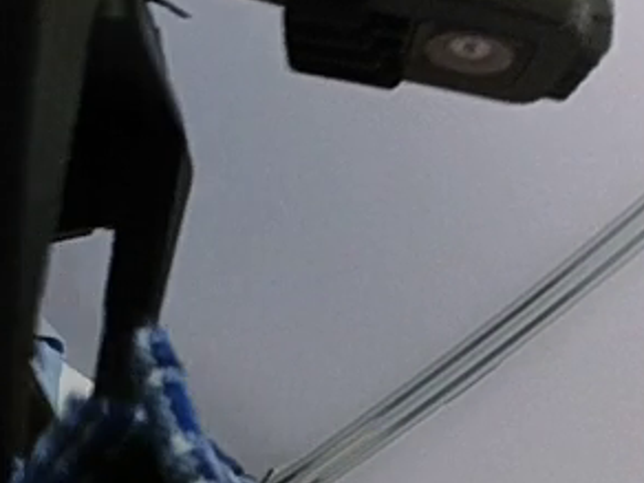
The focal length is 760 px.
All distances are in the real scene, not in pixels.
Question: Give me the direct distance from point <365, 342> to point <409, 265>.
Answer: ~93 millimetres

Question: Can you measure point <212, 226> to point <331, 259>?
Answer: ~114 millimetres

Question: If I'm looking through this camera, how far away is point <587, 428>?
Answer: ~635 millimetres

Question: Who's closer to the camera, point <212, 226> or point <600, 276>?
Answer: point <212, 226>

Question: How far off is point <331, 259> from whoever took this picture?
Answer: ~683 millimetres

